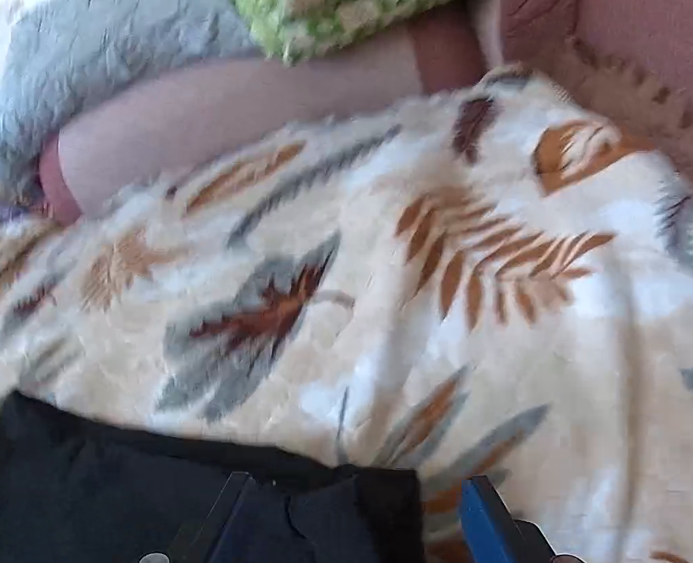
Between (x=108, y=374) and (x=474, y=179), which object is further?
(x=474, y=179)

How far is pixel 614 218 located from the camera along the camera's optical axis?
0.857 feet

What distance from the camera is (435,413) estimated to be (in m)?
0.185

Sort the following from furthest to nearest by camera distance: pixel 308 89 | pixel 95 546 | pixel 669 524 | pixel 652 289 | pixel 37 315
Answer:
pixel 308 89
pixel 37 315
pixel 652 289
pixel 95 546
pixel 669 524

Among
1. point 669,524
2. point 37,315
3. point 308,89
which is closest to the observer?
point 669,524

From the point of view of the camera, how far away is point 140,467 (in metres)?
0.199

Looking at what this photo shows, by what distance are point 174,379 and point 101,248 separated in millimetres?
310

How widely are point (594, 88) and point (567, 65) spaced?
0.080 metres

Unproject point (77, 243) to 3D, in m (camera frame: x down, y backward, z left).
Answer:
(-0.076, -0.528, 0.392)

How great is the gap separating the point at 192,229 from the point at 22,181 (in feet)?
1.831

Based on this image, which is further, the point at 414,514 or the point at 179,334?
the point at 179,334

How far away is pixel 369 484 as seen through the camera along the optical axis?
0.508 feet

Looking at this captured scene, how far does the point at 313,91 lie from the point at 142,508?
57.7 centimetres

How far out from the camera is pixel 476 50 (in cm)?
58.1

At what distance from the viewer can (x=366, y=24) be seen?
0.493 m

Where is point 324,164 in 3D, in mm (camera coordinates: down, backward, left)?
(-125, -436, 23)

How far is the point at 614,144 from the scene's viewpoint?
1.033 feet

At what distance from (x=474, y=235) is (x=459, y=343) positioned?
10.1cm

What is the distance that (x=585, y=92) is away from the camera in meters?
0.457

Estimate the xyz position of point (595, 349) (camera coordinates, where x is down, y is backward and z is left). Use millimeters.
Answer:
(29, -185, -126)

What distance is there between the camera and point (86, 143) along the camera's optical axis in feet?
1.998

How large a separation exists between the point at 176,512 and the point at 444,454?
13.3 cm

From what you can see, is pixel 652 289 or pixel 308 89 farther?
pixel 308 89
